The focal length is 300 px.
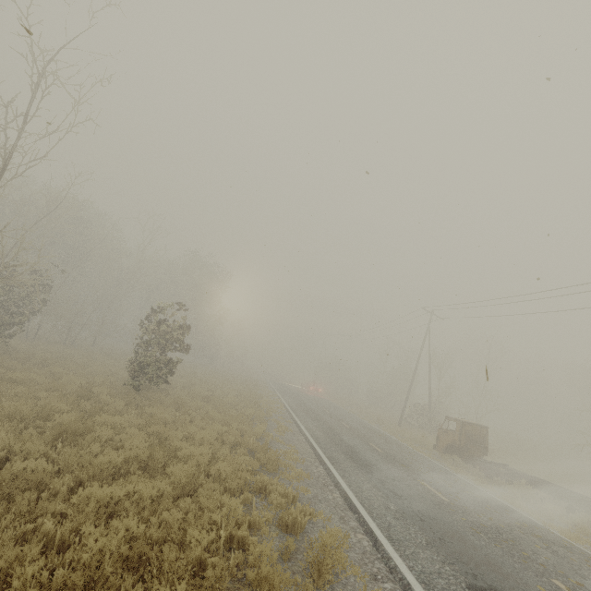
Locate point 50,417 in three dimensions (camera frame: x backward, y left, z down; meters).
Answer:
(-8.87, 7.36, 3.67)

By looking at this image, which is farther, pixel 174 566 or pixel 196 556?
pixel 196 556

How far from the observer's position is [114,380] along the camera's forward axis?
15328mm

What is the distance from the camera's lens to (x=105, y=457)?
21.8 feet

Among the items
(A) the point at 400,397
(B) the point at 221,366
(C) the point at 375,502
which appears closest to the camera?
(C) the point at 375,502

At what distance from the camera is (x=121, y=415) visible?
37.0 feet

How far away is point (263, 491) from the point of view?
752 centimetres

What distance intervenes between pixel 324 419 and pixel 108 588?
58.6 ft

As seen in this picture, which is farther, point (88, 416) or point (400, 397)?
point (400, 397)

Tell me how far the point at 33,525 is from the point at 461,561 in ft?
26.2

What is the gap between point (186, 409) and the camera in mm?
13961

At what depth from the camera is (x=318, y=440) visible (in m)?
14.3

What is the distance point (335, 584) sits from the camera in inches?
198

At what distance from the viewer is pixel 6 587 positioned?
357 centimetres

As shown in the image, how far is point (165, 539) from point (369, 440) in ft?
46.2

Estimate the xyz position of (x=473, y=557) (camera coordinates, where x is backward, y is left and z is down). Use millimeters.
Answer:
(-6531, -3929, 5786)

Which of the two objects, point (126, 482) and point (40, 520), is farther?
point (126, 482)

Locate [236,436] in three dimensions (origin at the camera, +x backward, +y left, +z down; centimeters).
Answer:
(-1105, 219, 527)

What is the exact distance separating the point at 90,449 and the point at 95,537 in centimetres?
338

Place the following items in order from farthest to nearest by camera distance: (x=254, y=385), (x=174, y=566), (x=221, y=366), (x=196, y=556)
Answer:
(x=221, y=366) → (x=254, y=385) → (x=196, y=556) → (x=174, y=566)

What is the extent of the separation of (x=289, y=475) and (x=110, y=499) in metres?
5.42

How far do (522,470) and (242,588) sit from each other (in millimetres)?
22717

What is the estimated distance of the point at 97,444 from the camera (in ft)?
24.3
